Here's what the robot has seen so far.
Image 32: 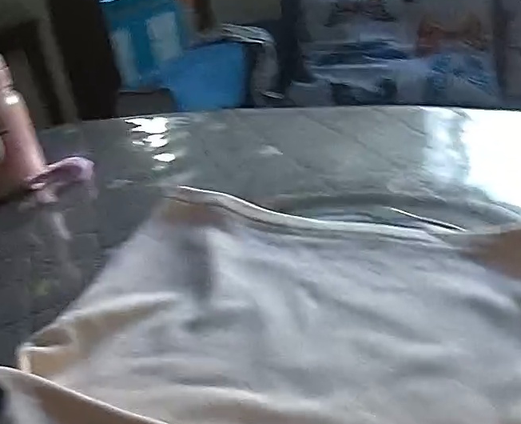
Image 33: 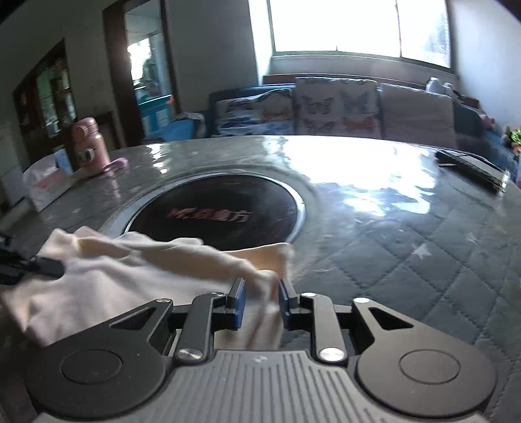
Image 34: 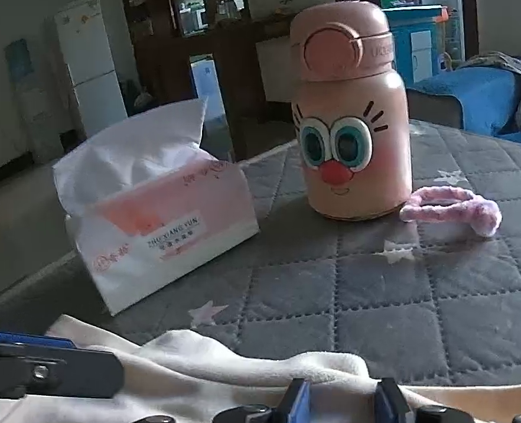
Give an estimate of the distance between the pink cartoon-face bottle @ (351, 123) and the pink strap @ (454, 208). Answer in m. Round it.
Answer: 0.09 m
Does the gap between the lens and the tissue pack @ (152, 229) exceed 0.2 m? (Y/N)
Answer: Y
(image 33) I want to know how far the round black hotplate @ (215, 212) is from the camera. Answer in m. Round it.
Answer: 0.31 m
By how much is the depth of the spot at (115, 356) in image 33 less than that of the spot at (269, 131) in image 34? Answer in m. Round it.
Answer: 2.94 m
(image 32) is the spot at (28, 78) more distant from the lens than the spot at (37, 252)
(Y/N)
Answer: Y
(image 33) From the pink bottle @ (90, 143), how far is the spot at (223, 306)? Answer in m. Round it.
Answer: 0.61 m
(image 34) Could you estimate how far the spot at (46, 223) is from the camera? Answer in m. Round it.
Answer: 2.86 m
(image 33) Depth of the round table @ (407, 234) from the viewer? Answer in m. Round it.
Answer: 0.23 m
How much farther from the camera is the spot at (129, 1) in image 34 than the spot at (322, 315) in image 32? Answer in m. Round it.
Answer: 3.94 m
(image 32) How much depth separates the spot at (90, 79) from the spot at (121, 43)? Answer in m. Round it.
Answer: 0.47 m
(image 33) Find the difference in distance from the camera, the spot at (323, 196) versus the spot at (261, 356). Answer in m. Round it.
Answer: 0.26 m
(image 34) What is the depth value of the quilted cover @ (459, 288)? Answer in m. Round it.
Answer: 0.23 m
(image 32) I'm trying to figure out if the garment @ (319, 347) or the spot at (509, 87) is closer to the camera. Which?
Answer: the garment @ (319, 347)
